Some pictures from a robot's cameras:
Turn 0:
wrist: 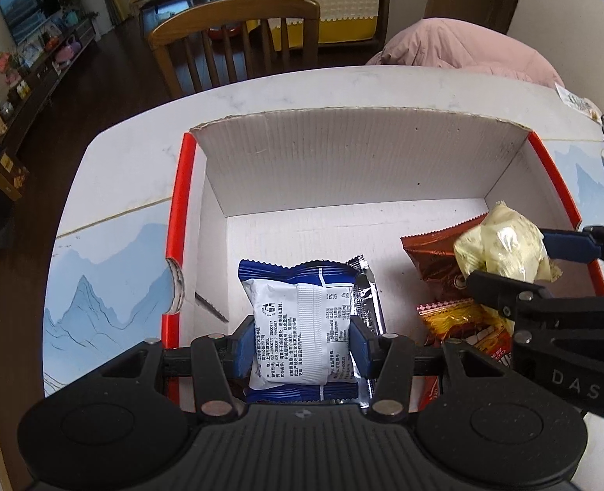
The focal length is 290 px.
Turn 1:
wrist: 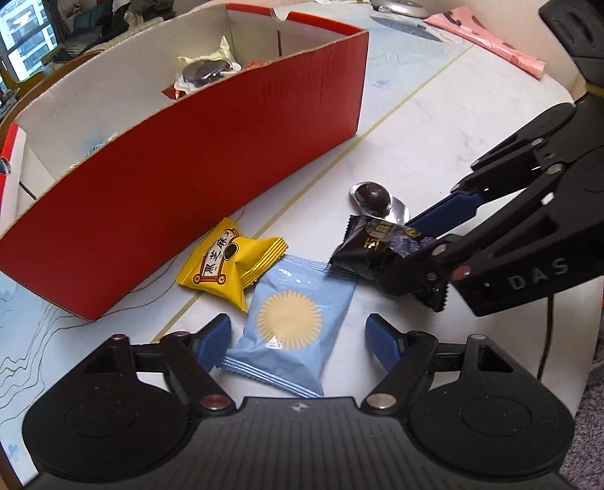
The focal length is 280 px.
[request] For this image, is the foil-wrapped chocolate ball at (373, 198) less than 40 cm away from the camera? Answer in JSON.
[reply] {"result": true}
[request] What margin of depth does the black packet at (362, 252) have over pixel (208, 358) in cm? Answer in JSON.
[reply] {"result_cm": 4.5}
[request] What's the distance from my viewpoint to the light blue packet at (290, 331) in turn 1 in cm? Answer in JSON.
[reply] {"result_cm": 14.7}
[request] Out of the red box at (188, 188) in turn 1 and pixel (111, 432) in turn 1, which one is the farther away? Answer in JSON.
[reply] {"result": "red box at (188, 188) in turn 1"}
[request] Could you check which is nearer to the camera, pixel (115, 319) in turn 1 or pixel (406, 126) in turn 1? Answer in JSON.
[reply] {"result": "pixel (115, 319) in turn 1"}
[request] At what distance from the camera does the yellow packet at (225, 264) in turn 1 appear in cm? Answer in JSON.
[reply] {"result_cm": 16.2}
